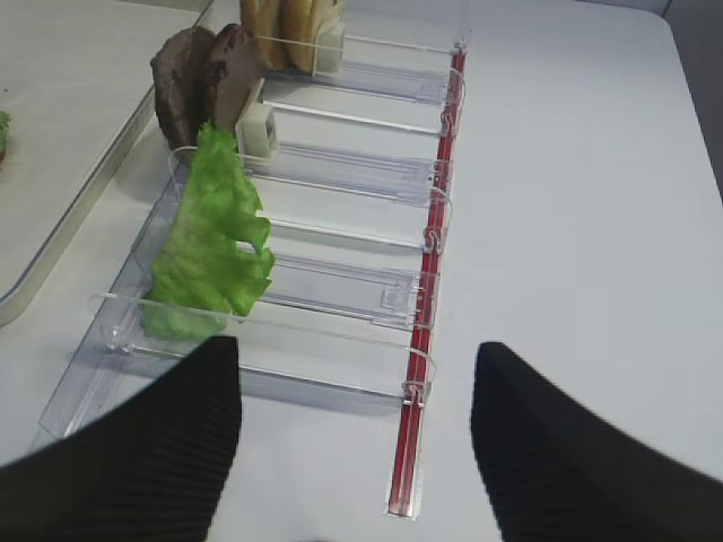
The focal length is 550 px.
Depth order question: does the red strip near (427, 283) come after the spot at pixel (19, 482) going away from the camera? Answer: Yes
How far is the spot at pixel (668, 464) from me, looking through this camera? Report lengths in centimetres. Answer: 7 cm
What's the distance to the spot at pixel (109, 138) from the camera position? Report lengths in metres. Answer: 0.41 m
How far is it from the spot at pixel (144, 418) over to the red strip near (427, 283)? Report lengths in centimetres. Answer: 27 cm
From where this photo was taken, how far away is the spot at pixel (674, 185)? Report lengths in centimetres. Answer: 41 cm
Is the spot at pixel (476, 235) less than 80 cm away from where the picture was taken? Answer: Yes
